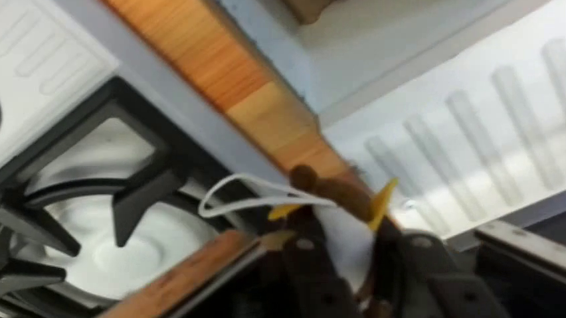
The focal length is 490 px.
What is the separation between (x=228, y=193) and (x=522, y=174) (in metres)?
0.136

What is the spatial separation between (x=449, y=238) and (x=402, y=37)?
110 mm

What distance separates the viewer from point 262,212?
0.673 ft

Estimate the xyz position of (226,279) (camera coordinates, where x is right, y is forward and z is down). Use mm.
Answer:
(-13, 109, 27)

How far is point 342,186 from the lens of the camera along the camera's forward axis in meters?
0.167

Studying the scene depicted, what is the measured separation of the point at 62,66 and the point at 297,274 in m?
0.109

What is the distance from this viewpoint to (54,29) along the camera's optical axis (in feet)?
0.501

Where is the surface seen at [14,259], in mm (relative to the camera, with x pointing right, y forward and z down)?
(-123, 217, 47)

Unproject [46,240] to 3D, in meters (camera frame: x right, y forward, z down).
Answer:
(-0.100, 0.200, 0.035)

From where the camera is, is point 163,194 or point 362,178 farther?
point 362,178

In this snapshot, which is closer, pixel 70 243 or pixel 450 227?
pixel 70 243

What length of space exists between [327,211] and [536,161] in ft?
0.409

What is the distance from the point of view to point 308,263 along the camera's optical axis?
11.8 cm

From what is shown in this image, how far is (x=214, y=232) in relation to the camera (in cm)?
21.9

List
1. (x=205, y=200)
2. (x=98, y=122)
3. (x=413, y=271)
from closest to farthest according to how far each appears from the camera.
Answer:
(x=413, y=271) → (x=98, y=122) → (x=205, y=200)

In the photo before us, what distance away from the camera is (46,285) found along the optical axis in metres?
0.236

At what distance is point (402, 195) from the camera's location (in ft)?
0.772

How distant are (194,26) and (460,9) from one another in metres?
0.106

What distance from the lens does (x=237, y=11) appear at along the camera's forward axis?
0.632ft

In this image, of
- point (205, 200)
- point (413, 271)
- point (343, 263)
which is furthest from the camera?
point (205, 200)

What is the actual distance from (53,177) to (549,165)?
0.706 ft

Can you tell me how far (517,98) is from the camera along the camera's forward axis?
0.201 meters

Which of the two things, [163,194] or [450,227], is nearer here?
[163,194]
